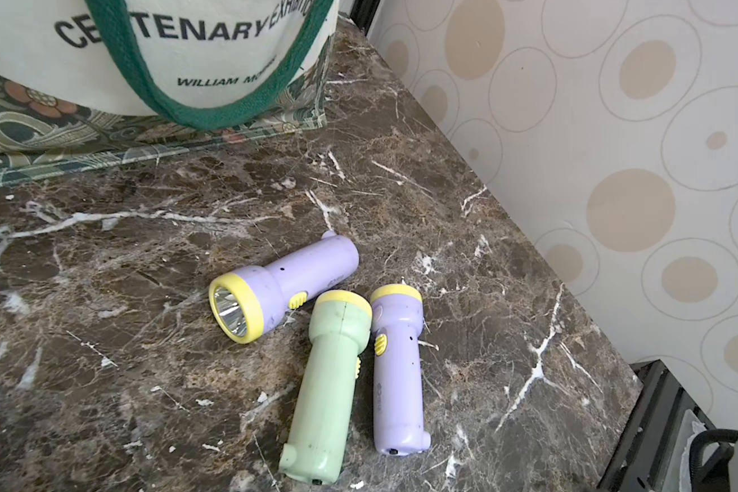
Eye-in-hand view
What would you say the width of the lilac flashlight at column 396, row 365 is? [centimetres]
3.5 cm
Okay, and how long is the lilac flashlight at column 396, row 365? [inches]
4.8 in
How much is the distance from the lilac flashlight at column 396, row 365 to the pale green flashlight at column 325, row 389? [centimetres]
5.9 cm
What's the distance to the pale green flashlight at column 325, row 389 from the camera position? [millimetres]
247 mm
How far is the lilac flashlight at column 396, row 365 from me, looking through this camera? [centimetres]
28.2 cm
